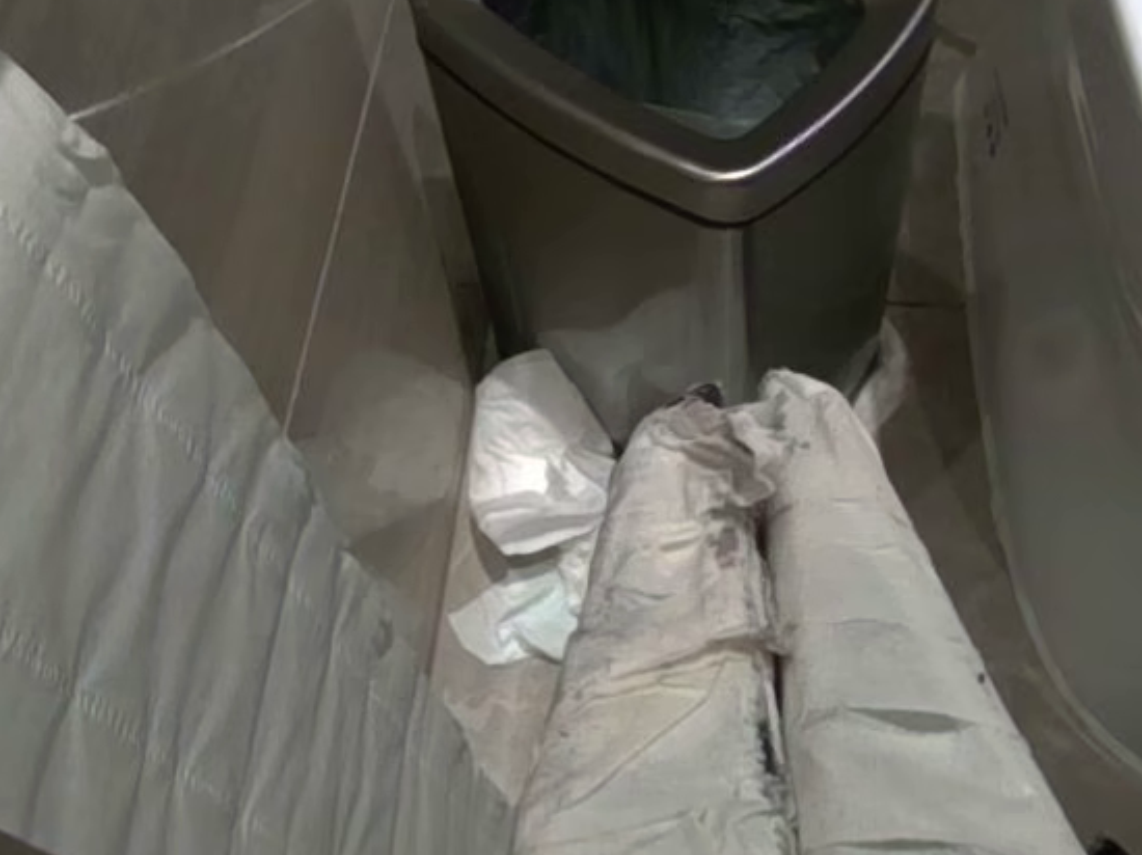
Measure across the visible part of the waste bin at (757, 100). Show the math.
Actual size ≈ 25.2 cm
Endpoints: (452, 166), (923, 65)
Size in the image = √((923 - 452)² + (166 - 65)²) = 482 px
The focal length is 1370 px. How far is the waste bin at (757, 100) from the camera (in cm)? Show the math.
Depth = focal length × actual size / size in the image = 1370 × 25.2 / 482 = 71.6 cm
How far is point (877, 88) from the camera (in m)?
0.633
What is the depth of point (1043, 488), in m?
0.834
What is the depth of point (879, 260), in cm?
79.6
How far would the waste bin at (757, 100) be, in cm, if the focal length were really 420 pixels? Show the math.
Depth = focal length × actual size / size in the image = 420 × 25.2 / 482 = 22.0 cm
